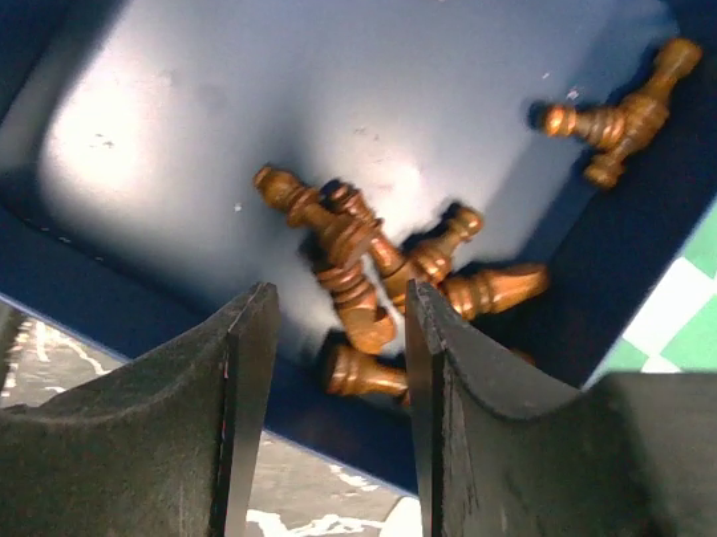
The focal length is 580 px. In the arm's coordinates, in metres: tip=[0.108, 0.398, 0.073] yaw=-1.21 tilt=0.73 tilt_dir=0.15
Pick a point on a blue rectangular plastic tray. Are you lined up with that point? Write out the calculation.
Blue rectangular plastic tray: pixel (203, 39)
Going straight down, the gripper lands at: (315, 252)
Offset right in the image ≈ -0.034 m
Offset up in the image ≈ 0.071 m
Image right, in the arm's axes = (cos(yaw), sin(yaw)) = (cos(-1.21), sin(-1.21)) = (0.353, -0.936)
Image up, in the arm's axes = (-sin(yaw), cos(yaw)) = (0.936, 0.353)
Move = offset right * image right + offset up * image up = -0.034 * (0.353, -0.936) + 0.071 * (0.936, 0.353) = (0.054, 0.057) m
Target = tip + move = (0.108, 0.398) + (0.054, 0.057) = (0.162, 0.455) m
Length of the move = sqrt(0.054^2 + 0.057^2) = 0.079 m
Lined up (within 0.02 m)? 0.079 >= 0.02, so no
